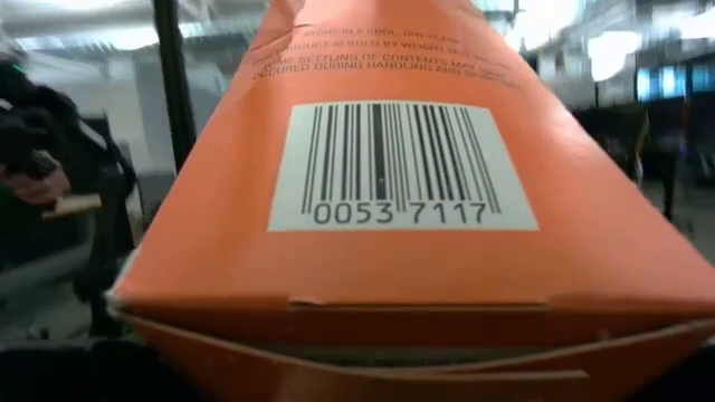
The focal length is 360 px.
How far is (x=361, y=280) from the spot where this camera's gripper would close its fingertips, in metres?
0.058

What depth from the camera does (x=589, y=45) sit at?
13.406ft

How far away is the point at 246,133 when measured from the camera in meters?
0.075

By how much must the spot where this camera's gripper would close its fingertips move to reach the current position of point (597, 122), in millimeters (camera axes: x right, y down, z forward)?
(2656, -904, 3834)

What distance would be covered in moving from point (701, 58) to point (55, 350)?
5445 mm

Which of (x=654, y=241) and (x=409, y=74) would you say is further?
(x=409, y=74)

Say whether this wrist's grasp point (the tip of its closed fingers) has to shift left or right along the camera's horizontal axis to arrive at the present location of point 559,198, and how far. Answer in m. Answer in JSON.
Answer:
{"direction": "right", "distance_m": 0.026}

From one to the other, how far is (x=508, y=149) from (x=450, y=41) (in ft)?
0.135

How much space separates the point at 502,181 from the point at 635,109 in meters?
4.629

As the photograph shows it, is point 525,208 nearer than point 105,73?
Yes

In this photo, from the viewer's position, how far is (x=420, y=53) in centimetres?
9.1

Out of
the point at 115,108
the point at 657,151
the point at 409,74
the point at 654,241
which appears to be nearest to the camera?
the point at 654,241

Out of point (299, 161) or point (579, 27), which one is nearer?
point (299, 161)

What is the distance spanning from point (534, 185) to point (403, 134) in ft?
0.086

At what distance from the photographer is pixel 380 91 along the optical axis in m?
0.080

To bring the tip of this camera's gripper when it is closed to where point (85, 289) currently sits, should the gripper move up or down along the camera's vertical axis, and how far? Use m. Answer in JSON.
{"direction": "down", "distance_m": 0.183}

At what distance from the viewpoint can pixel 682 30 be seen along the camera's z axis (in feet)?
12.725

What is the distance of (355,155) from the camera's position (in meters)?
0.068

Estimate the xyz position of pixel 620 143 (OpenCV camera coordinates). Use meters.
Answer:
(2.802, -0.625, 3.774)

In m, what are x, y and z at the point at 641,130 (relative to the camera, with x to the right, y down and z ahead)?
(2.883, -0.730, 3.593)

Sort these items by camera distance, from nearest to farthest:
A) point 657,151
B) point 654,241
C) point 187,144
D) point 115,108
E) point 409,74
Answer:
point 654,241, point 409,74, point 187,144, point 657,151, point 115,108

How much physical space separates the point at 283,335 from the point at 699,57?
5.424 m

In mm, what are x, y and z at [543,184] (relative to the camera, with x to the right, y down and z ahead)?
(35, -3, 66)

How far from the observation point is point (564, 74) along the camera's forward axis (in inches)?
166.05

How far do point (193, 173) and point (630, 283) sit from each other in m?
0.078

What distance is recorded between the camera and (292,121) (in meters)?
0.076

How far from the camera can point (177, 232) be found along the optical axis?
6.1 cm
